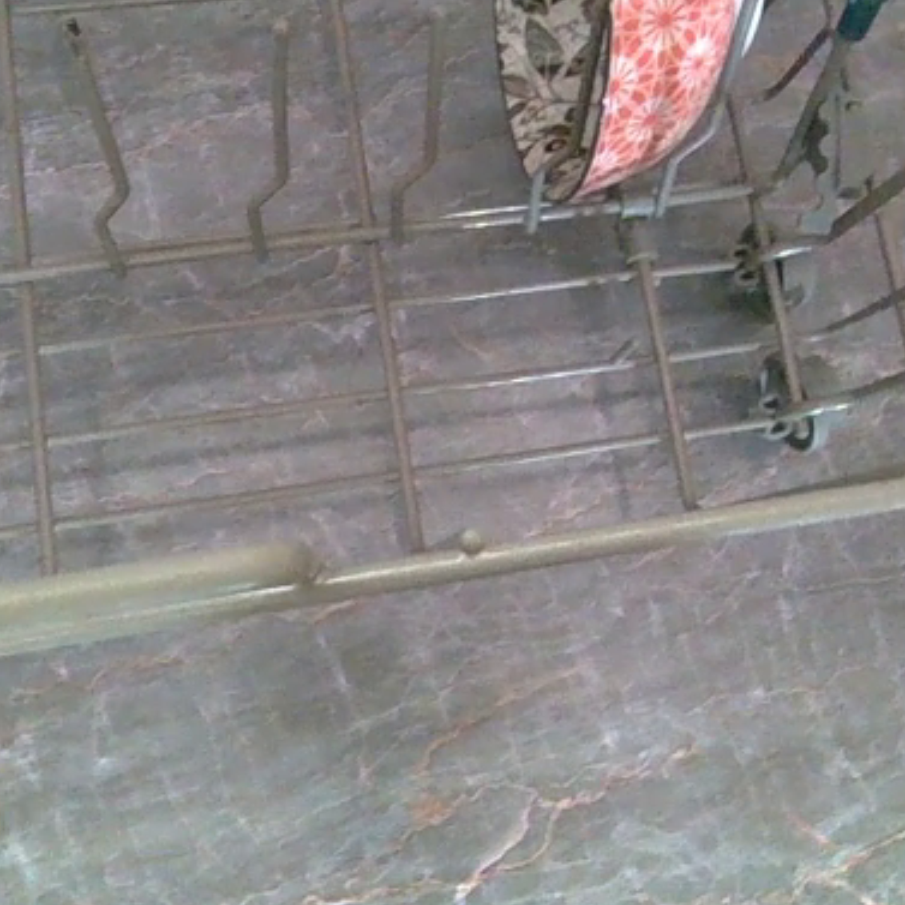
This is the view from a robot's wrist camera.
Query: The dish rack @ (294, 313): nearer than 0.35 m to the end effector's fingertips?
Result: yes
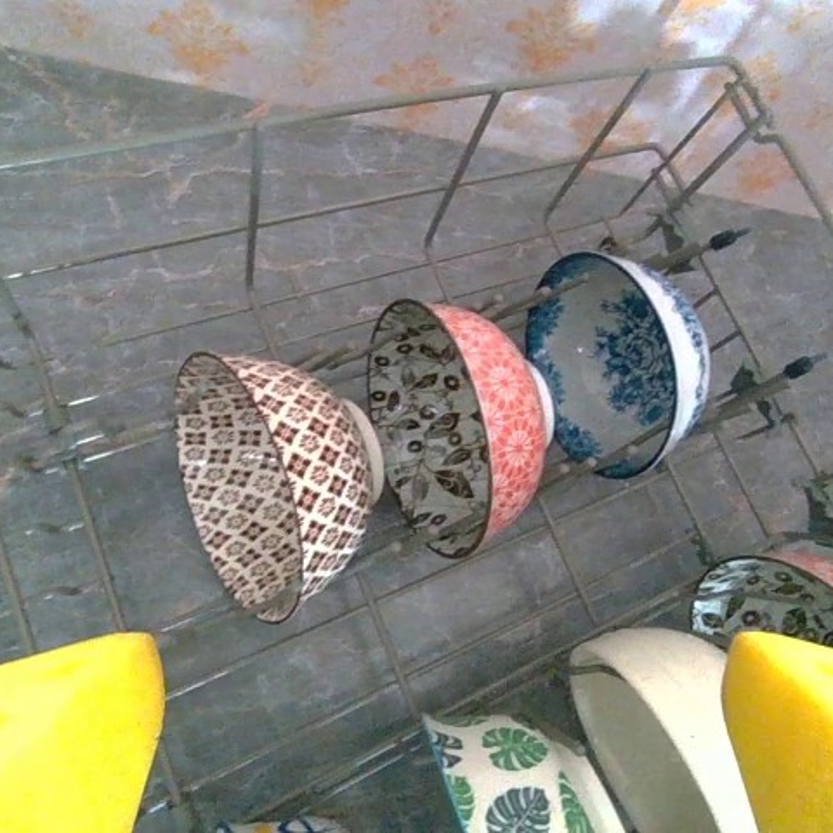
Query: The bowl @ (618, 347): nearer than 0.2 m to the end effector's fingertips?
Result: no
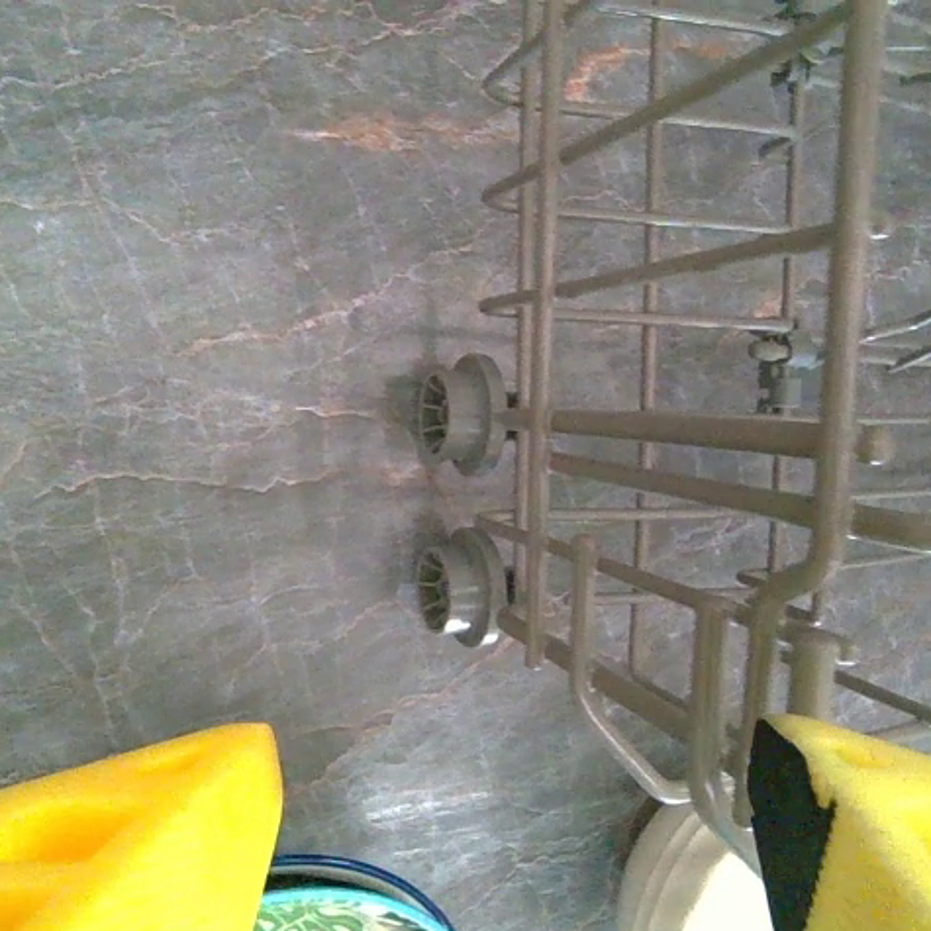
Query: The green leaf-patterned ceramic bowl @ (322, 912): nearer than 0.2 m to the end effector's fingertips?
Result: yes
